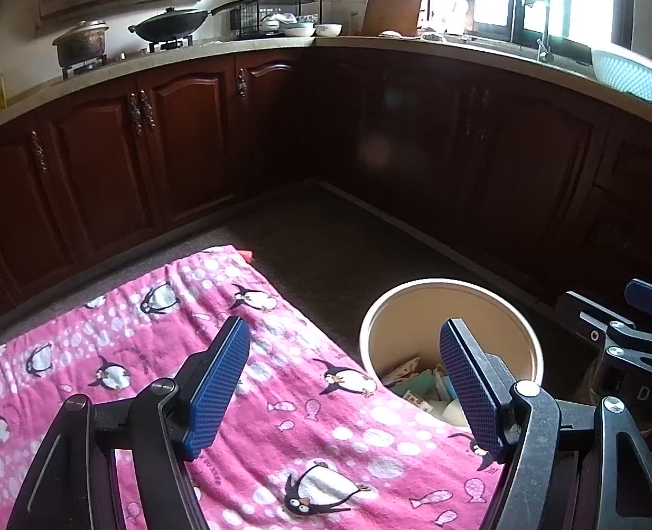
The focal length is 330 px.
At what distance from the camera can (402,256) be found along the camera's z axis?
1.28m

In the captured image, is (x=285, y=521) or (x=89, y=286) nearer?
(x=285, y=521)

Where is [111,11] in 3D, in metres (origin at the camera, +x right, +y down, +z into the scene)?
(-1.068, -1.184, 0.942)

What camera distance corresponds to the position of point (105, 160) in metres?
0.95

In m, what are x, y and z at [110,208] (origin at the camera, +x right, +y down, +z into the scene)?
(-0.844, -0.202, 1.059)

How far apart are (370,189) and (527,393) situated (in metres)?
1.42

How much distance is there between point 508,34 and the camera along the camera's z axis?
108.6 cm

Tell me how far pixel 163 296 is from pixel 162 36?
1283 millimetres

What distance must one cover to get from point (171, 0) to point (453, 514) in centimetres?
198.0

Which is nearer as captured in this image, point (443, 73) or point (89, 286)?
point (443, 73)

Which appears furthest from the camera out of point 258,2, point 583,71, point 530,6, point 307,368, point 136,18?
point 258,2

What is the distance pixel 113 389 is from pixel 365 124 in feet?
4.24

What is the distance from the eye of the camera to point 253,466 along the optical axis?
22.0 centimetres

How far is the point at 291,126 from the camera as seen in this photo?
4.734 feet

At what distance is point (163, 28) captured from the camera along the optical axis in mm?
964

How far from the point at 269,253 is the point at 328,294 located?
325mm

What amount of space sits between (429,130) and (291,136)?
0.69m

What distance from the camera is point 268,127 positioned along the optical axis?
4.456ft

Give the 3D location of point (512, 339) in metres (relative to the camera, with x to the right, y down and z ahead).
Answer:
(0.297, 0.125, 0.455)

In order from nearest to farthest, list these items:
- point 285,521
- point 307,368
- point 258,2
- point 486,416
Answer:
point 486,416
point 285,521
point 307,368
point 258,2

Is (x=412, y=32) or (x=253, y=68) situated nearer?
(x=253, y=68)

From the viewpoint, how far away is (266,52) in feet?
3.75

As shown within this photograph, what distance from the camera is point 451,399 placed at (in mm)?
514
